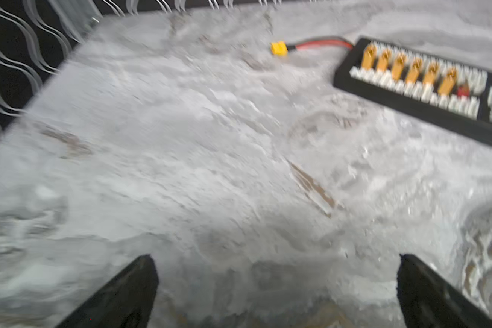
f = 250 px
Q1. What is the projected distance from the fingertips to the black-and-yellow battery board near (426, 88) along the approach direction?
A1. 15.0 cm

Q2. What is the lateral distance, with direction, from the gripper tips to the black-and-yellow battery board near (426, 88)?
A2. 12.9 cm to the right

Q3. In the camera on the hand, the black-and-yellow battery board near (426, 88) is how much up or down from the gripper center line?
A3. 1.8 cm up

